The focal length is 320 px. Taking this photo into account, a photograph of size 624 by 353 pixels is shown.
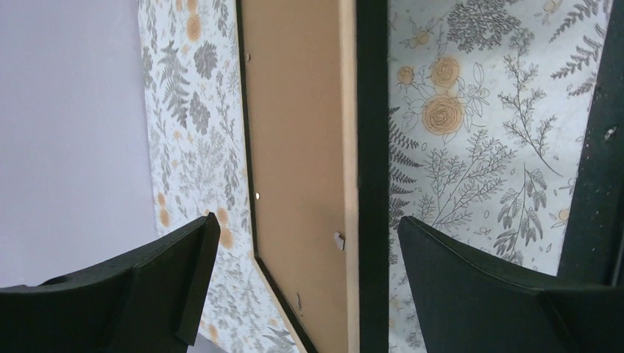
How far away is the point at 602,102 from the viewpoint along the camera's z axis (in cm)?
24.5

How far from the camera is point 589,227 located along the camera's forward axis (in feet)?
0.859

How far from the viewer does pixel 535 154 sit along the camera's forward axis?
0.902 feet

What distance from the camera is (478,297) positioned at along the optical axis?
7.8 centimetres

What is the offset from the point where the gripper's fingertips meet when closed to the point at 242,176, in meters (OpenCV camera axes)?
(-0.111, -0.024, 0.355)

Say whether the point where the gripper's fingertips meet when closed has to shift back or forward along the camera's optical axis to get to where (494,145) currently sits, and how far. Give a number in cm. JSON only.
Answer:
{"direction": "forward", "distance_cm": 14.4}

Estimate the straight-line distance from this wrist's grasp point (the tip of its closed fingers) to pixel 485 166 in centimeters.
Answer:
22.7

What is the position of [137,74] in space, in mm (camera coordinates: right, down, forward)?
(-356, -213, 633)

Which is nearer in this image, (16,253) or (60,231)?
(16,253)

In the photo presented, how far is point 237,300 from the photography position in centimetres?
56.7

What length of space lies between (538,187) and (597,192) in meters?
0.040

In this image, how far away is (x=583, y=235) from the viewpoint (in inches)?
10.43

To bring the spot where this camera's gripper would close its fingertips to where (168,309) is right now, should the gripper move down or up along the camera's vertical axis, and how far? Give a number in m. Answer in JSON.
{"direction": "down", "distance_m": 0.021}

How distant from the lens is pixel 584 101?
0.823ft

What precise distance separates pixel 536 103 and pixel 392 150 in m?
0.137

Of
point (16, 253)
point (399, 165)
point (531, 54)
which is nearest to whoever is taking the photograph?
point (531, 54)

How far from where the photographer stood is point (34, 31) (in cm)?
49.9

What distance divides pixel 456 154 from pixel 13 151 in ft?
2.104

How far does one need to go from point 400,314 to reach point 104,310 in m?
0.369

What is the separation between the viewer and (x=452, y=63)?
0.992 feet

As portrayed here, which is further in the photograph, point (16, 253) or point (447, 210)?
point (16, 253)

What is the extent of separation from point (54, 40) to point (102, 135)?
16.8 centimetres

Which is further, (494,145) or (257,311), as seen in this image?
(257,311)

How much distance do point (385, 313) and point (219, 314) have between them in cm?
54.6

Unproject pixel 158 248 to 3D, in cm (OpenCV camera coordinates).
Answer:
(-4.9, 2.2, 10.0)

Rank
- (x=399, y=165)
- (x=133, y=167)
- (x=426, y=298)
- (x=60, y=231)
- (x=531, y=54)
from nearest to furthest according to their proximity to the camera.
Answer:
(x=426, y=298), (x=531, y=54), (x=399, y=165), (x=60, y=231), (x=133, y=167)

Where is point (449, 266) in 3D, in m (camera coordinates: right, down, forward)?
(0.041, 0.026, 0.094)
